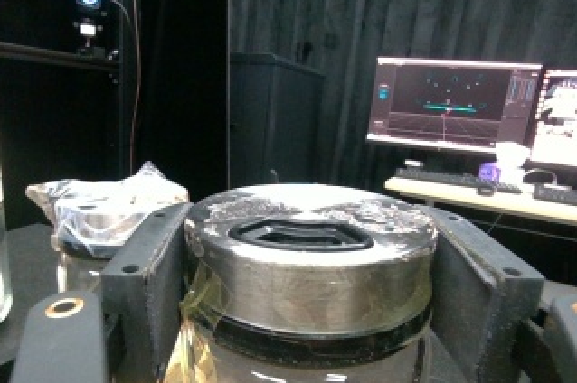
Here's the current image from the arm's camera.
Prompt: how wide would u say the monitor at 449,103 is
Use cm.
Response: 34.2 cm

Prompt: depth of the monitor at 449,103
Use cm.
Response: 155.0 cm

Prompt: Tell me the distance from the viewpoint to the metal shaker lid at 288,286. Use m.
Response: 0.066 m

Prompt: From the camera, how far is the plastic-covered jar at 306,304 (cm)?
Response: 6.6 cm

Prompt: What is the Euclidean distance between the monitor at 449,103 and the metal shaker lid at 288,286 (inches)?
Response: 67.1 in

